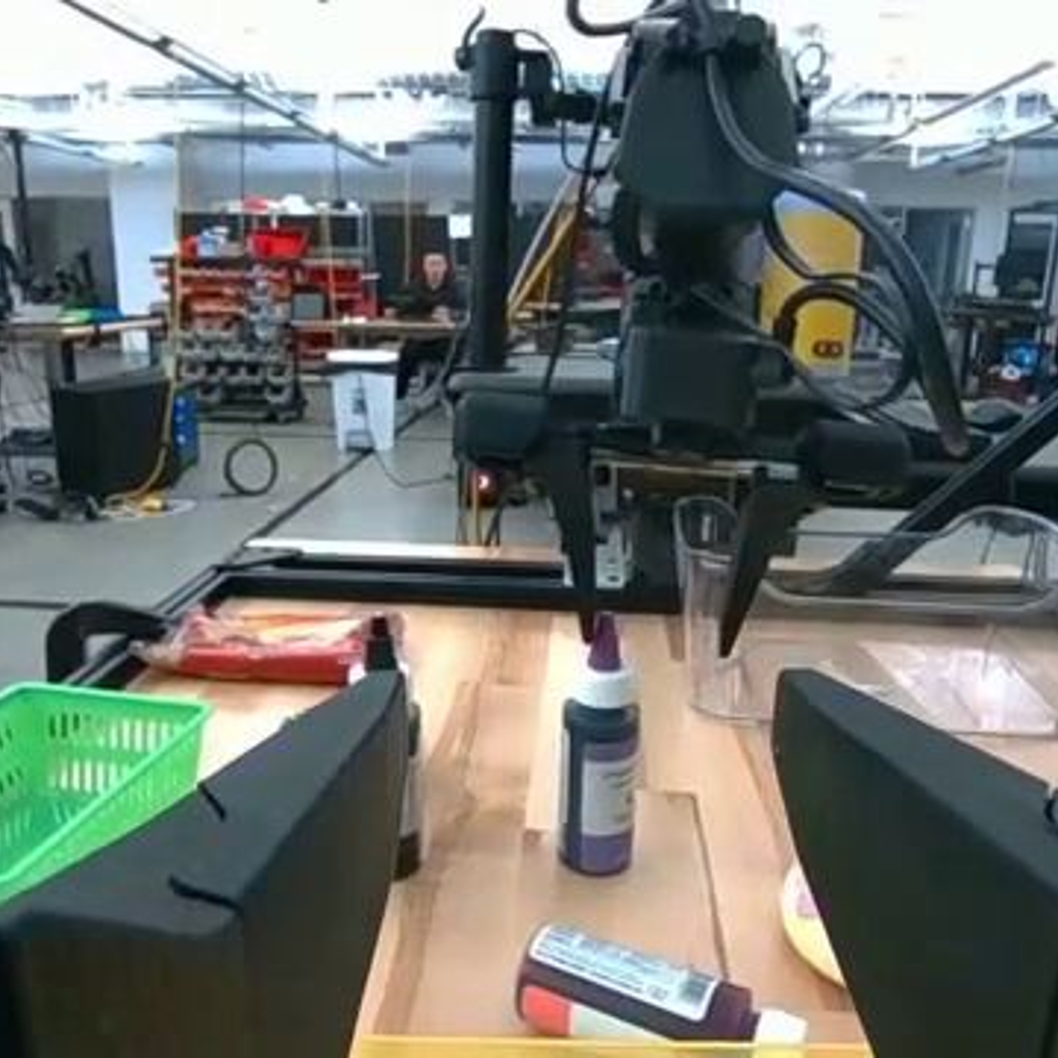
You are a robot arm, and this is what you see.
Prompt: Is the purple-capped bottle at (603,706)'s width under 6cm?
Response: Yep.

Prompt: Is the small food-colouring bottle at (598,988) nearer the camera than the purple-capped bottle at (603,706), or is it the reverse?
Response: The small food-colouring bottle.

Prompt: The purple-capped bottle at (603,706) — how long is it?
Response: Approx. 11.3cm.

